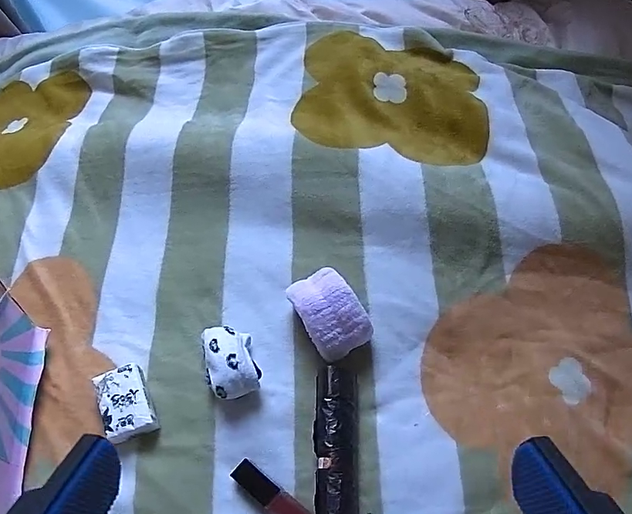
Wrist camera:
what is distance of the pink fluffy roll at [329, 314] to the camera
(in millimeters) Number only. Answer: 398
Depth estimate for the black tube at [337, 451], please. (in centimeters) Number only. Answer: 35.5
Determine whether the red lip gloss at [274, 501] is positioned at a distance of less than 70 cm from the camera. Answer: yes
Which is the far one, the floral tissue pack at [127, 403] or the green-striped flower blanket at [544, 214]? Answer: green-striped flower blanket
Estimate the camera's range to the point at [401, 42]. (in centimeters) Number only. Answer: 63.3
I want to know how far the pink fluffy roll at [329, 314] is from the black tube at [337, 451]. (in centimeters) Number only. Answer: 11.4
